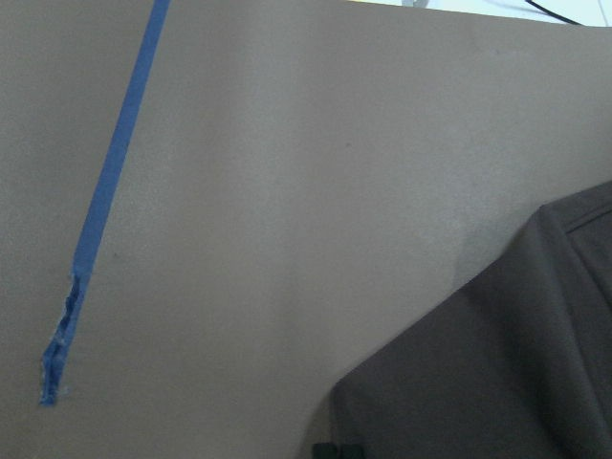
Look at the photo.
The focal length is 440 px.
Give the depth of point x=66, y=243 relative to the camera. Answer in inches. 8.2 inches.
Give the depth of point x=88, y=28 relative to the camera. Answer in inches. 10.6 inches.
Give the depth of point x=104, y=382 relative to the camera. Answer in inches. 7.3 inches.
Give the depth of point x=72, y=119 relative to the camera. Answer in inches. 9.4 inches.
